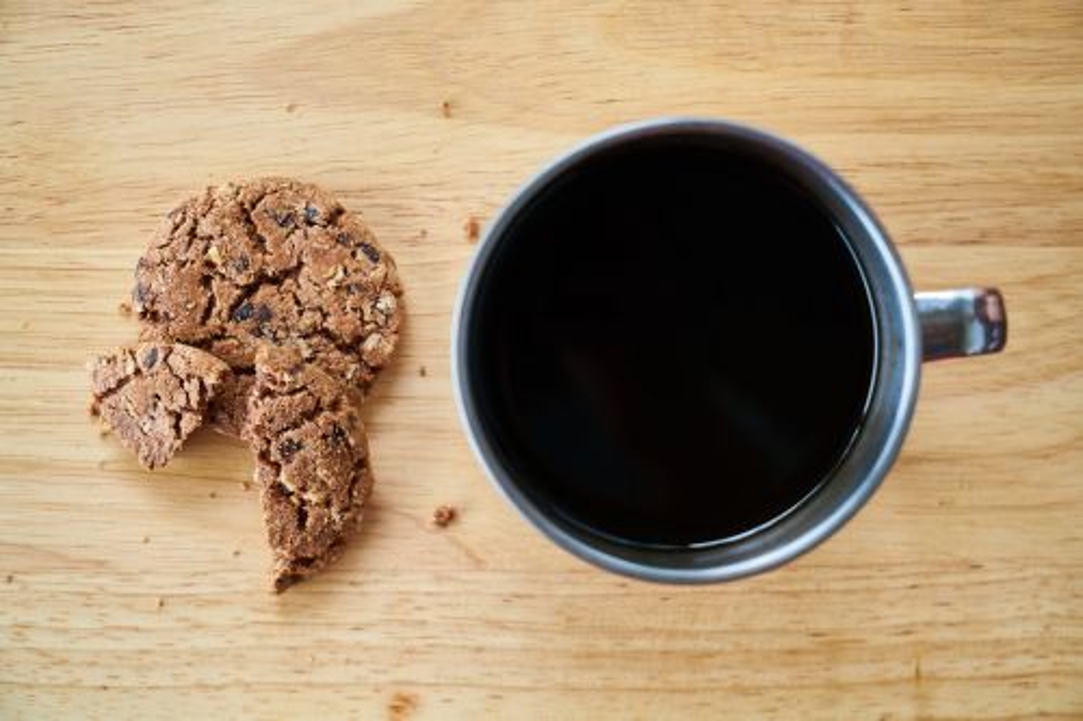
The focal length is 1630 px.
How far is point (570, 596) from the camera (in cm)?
36.1
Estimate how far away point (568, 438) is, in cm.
31.6
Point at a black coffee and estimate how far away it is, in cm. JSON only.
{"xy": [672, 343], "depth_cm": 31.7}
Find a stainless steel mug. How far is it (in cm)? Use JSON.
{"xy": [891, 362], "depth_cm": 30.7}
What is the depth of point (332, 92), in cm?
37.0
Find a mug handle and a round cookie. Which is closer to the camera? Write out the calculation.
Mug handle: at (962, 321), depth ≈ 29.9 cm
Round cookie: at (269, 284), depth ≈ 36.1 cm
Comparison: 29.9 < 36.1
Answer: mug handle
